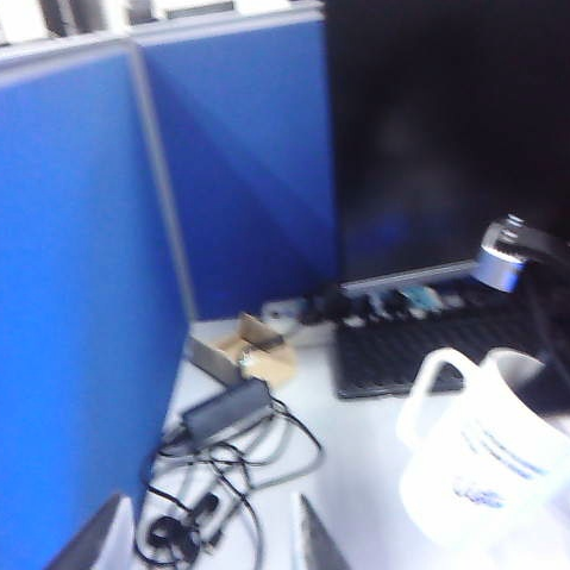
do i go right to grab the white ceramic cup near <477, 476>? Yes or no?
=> yes
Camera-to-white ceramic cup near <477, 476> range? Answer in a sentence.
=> The estimated depth of the white ceramic cup near <477, 476> from the camera is 330 mm.
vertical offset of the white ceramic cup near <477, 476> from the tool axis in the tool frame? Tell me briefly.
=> Move the gripper 182 mm down.
